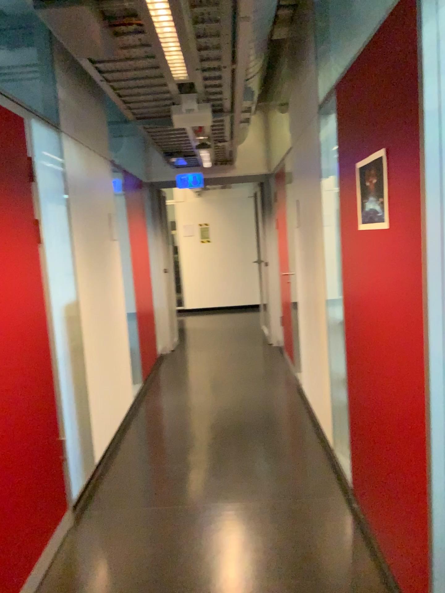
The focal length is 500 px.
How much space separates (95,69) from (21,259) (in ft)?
3.42

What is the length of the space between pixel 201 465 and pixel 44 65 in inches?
104

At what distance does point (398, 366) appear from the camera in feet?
5.44

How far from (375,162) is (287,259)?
2750 mm

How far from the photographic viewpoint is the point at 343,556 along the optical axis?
2.23 m

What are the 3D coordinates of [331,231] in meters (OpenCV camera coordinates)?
(0.64, -0.34, 2.87)

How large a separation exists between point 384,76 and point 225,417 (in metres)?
2.99

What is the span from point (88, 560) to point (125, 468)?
924mm

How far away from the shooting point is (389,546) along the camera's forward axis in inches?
71.9

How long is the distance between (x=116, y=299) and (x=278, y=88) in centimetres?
216

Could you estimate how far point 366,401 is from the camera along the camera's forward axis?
2.09 metres

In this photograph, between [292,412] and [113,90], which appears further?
[292,412]

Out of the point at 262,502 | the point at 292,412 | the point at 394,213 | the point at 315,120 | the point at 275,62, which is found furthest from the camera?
the point at 292,412

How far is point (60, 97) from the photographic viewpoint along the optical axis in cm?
311

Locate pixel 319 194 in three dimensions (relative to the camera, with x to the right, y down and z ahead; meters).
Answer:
(0.58, -0.57, 2.94)

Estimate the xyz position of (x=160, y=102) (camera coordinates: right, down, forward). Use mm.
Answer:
(-366, -1117, 2945)

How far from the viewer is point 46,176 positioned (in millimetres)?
2693

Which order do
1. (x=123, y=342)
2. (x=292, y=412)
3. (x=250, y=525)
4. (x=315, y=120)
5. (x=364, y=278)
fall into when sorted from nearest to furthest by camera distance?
1. (x=364, y=278)
2. (x=250, y=525)
3. (x=315, y=120)
4. (x=292, y=412)
5. (x=123, y=342)

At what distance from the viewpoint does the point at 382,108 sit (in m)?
1.64

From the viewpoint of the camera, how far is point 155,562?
227 centimetres

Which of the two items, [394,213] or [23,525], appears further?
[23,525]

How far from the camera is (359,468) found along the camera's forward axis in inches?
89.6

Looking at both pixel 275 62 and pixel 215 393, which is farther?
pixel 215 393
